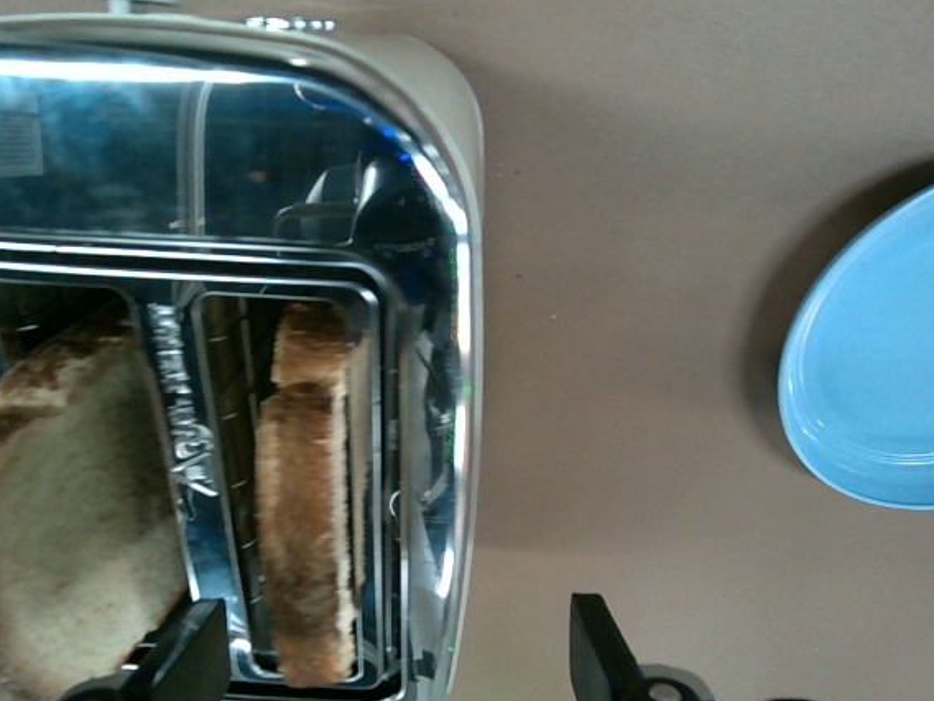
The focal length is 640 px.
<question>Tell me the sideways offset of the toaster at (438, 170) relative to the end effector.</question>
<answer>9 mm to the right.</answer>
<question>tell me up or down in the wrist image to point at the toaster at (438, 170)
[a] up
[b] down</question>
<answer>[a]</answer>
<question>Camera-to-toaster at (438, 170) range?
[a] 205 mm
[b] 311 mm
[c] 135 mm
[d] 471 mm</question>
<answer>[c]</answer>
